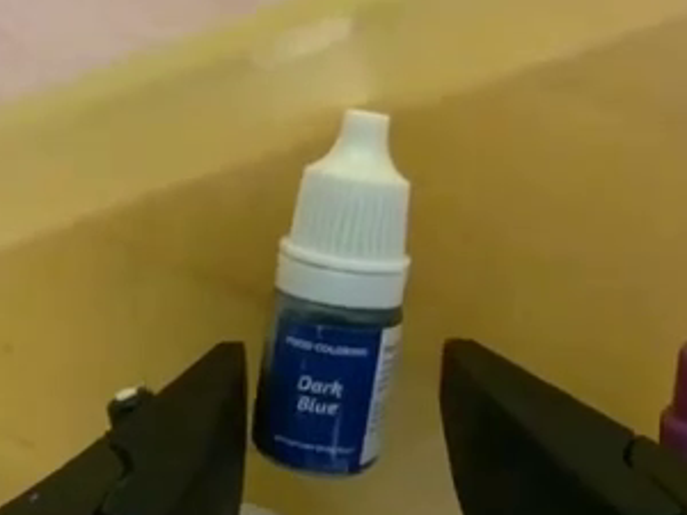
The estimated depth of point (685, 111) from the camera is 10.9 centimetres.
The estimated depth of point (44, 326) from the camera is 12.5 centimetres.
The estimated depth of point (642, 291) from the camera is 11.5 centimetres.
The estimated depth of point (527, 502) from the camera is 7.8 centimetres.
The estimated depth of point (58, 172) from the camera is 12.0 centimetres.
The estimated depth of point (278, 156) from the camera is 11.6 centimetres.
